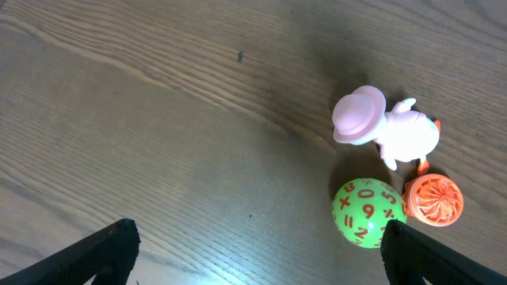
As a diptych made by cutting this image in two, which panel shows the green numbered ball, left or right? right
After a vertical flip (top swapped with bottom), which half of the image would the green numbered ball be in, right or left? right
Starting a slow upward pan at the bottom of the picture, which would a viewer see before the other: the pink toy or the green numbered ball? the green numbered ball
